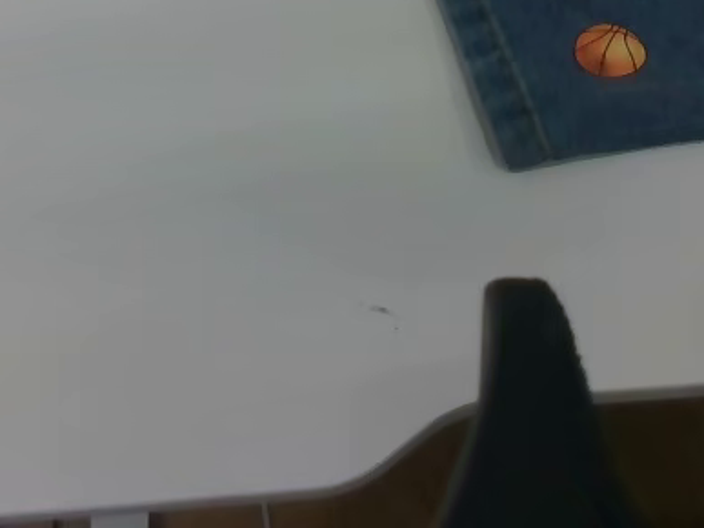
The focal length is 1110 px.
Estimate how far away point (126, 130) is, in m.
0.404
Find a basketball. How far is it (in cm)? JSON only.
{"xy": [608, 50], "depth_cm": 39.8}
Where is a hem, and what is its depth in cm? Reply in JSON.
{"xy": [515, 128], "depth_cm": 38.6}
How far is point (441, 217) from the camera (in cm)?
37.3
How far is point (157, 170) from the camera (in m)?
0.394
